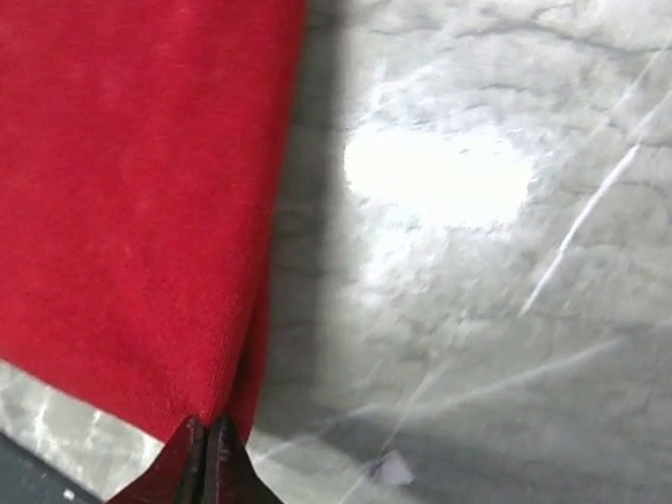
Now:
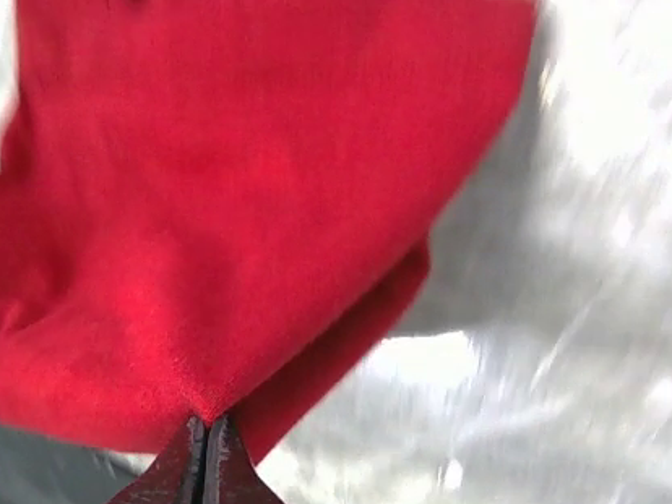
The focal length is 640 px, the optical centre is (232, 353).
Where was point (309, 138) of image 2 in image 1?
out of view
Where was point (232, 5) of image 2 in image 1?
out of view
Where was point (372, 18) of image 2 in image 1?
out of view
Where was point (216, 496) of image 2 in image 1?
on the gripper
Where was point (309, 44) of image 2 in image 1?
out of view
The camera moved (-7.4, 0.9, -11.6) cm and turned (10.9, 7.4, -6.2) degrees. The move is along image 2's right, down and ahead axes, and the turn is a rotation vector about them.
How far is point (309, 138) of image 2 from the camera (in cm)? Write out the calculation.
Match in image 1: out of view, so can't triangulate
Estimated depth ≈ 24.9 cm
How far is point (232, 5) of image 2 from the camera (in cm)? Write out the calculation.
Match in image 1: out of view, so can't triangulate
Estimated depth ≈ 25.8 cm
